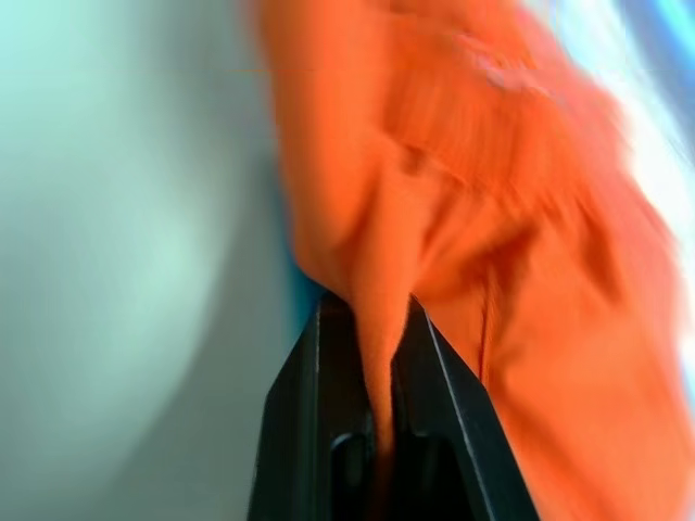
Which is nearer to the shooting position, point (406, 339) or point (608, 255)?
point (406, 339)

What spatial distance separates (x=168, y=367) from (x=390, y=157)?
0.218ft

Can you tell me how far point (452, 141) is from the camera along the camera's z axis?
0.352 ft

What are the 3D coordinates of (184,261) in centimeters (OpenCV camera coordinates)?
(-3.7, 0.0, 10.1)

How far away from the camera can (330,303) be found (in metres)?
0.071

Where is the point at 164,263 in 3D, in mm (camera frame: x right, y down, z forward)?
(-41, 1, 100)

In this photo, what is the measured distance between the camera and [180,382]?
0.092 m

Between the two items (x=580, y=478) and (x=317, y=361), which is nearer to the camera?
(x=317, y=361)

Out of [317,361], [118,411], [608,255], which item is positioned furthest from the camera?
[608,255]

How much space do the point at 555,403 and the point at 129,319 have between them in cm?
9.7

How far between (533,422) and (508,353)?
0.016 meters

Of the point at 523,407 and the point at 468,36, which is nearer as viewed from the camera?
the point at 523,407

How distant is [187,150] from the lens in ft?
0.366

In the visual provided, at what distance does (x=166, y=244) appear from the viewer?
0.101m

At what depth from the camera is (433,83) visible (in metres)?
0.112

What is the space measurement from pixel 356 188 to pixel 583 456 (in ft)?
0.259

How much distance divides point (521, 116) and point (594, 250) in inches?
1.70

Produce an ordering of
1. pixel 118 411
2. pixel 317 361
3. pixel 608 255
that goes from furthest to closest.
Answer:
1. pixel 608 255
2. pixel 118 411
3. pixel 317 361

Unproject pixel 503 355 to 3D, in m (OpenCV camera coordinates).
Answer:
(0.036, 0.022, 0.097)

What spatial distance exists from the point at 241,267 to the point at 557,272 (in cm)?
8.0

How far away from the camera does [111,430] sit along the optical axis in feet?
0.275

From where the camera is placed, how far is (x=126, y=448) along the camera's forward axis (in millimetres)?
84

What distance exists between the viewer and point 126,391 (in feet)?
0.286
